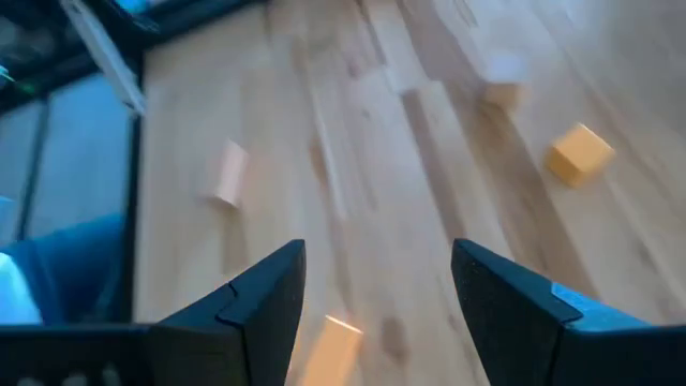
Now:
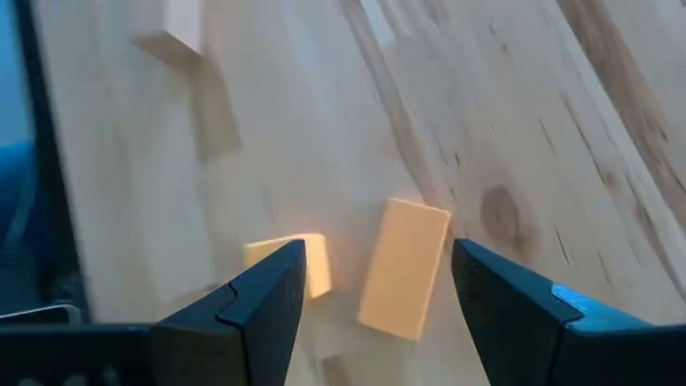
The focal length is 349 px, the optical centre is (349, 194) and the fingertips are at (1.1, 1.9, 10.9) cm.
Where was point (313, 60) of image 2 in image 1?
[300, 221]
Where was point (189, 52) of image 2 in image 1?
[229, 205]
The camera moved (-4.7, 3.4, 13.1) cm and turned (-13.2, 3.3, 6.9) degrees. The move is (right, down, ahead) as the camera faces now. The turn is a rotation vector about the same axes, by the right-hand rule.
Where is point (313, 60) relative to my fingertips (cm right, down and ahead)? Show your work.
Same point in image 1: (300, 221)
Lens distortion: small
Without the rotation = (300, 221) rotated by (13.2, -3.3, -6.9) degrees = (278, 147)
Shift in y = 147 - 60 = 87 px
Pixels from centre = 147 - 194 = -47 px
Depth = (focal length * move down - pixels from centre * move ahead) / shift = (349 * 3.4 - (-47) * 13.1) / 87 = (1186.6 - (-615.7)) / 87 = 1802.3 / 87 = 20.7 cm
Right of the camera = (x - centre x) * depth / focal length = (313 - 349) * 20.7 / 349 = -2.1 cm
Down from the camera = (y - centre y) * depth / focal length = (60 - 194) * 20.7 / 349 = -7.9 cm
Offset = (right, down, depth) - fingertips = (-2.1, -7.9, 20.7) - (1.1, 1.9, 10.9) = (-3.2, -9.8, 9.8) cm
Would the fingertips close on that exact spot? no
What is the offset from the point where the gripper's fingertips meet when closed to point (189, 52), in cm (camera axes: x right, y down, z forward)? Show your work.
Same point in image 1: (229, 205)
Lens distortion: small
Without the rotation = (229, 205) rotated by (13.2, -3.3, -6.9) degrees = (201, 140)
Shift in y = 140 - 52 = 88 px
Pixels from centre = 140 - 194 = -54 px
Depth = (focal length * move down - pixels from centre * move ahead) / shift = (349 * 3.4 - (-54) * 13.1) / 88 = (1186.6 - (-707.4)) / 88 = 1894 / 88 = 21.5 cm
Right of the camera = (x - centre x) * depth / focal length = (189 - 349) * 21.5 / 349 = -9.9 cm
Down from the camera = (y - centre y) * depth / focal length = (52 - 194) * 21.5 / 349 = -8.7 cm
Offset = (right, down, depth) - fingertips = (-9.9, -8.7, 21.5) - (1.1, 1.9, 10.9) = (-11.0, -10.6, 10.6) cm
Would the fingertips close on that exact spot? no
